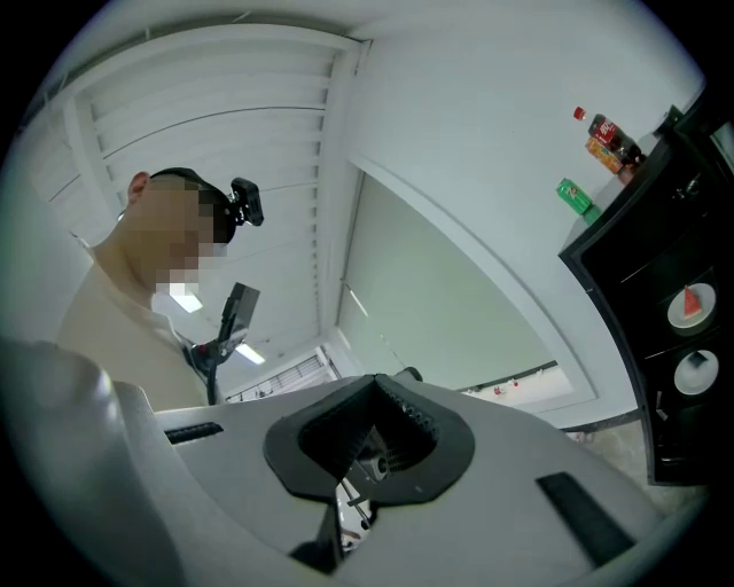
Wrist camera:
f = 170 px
The z-distance from the camera to the spot at pixel (267, 326) is 2.8m.
The z-distance from the camera to the spot at pixel (337, 166) is 1.4m.
The z-distance from the camera to the spot at pixel (251, 264) is 1.8m.
The z-distance from the camera to the spot at pixel (361, 294) is 2.4m.
